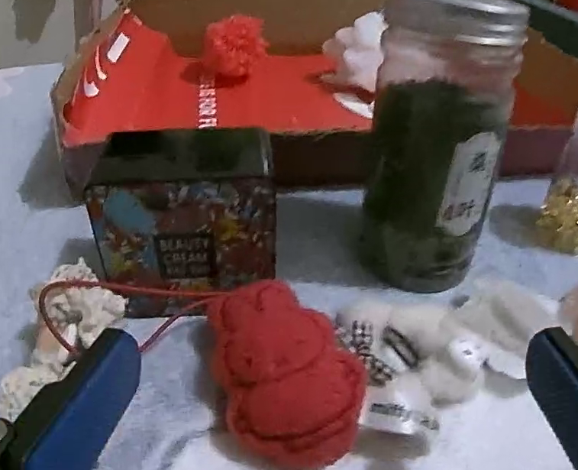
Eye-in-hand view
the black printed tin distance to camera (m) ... 0.162
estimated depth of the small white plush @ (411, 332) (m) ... 0.172
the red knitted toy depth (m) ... 0.138
